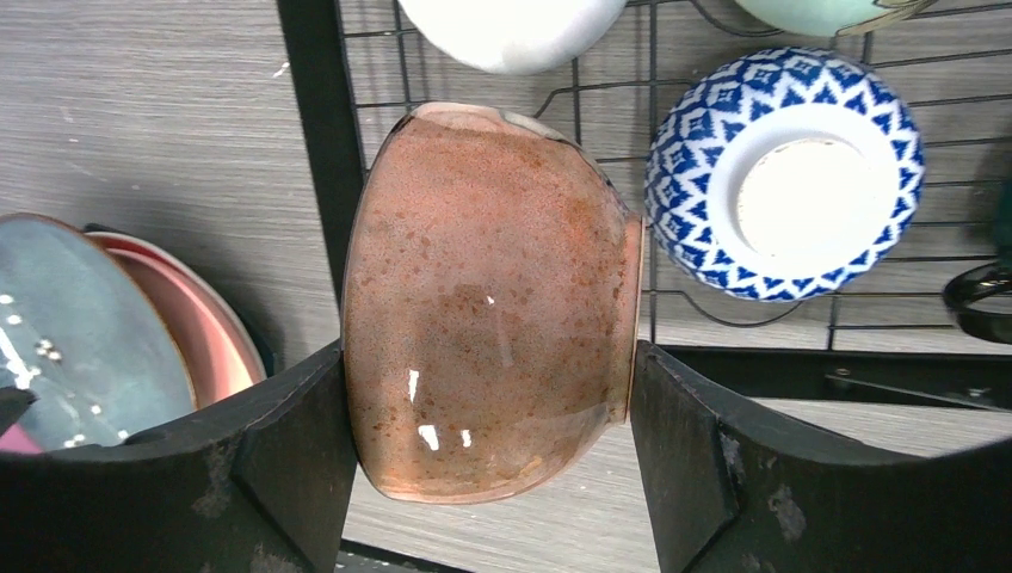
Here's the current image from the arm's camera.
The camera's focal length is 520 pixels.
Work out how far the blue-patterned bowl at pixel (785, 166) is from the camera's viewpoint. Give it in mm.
191
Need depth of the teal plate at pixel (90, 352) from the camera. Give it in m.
0.365
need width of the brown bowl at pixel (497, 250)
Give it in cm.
6.9
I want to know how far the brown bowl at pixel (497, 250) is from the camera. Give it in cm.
11.2
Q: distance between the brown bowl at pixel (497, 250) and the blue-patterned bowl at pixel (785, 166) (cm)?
13.7
